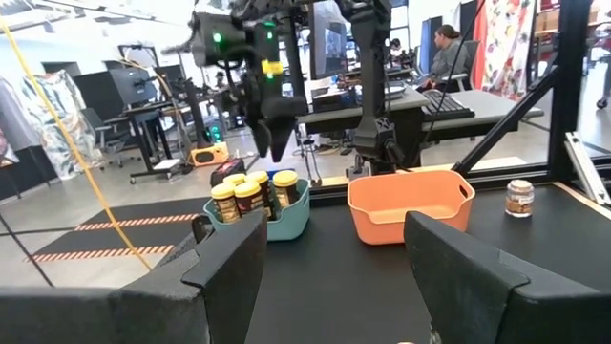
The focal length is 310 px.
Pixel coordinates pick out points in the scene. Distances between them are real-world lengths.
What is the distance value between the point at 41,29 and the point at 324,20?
16.907 feet

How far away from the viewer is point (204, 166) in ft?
14.237

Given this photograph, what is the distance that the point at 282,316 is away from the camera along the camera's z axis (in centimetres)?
42.5

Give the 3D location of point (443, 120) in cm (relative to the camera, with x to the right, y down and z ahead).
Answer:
(44.6, -17.8, 101.6)

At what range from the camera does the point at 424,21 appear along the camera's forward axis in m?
3.680

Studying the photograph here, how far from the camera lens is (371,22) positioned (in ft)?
1.953

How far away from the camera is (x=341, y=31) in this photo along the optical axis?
4.071 ft

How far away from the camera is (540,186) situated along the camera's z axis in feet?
2.123

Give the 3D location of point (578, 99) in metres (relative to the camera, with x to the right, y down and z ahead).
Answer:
(0.524, -0.146, 0.594)

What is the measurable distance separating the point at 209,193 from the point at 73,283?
4.792ft

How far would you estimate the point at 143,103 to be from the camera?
3916 mm

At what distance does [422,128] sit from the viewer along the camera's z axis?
1.039 m

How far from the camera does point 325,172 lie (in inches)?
125.57

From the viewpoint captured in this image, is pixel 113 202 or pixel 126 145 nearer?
pixel 113 202

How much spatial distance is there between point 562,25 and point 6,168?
569.7cm

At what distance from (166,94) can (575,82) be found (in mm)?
4218

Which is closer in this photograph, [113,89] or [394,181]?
[394,181]

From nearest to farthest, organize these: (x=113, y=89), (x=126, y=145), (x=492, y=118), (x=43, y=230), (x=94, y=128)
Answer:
(x=492, y=118)
(x=43, y=230)
(x=113, y=89)
(x=94, y=128)
(x=126, y=145)

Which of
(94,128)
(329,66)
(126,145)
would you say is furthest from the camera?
(126,145)

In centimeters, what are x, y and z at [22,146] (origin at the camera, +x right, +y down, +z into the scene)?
(-399.7, -39.6, 428.3)

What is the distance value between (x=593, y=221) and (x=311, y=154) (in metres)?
1.013

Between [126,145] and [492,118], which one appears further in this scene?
[126,145]

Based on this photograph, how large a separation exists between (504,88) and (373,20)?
3.429m
